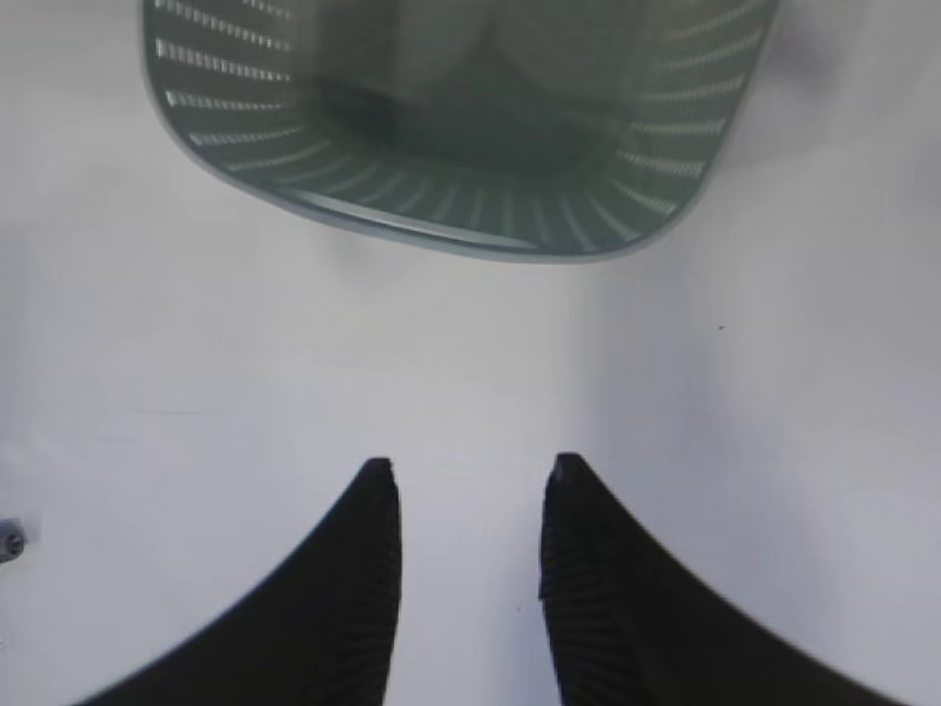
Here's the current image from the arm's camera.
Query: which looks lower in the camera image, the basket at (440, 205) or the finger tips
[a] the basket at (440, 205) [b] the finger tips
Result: b
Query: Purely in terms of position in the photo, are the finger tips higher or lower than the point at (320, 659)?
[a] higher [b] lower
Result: a
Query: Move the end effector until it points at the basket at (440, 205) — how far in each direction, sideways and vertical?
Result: left 0.2 inches, up 0.5 inches
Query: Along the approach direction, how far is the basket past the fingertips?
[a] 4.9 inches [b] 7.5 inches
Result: a
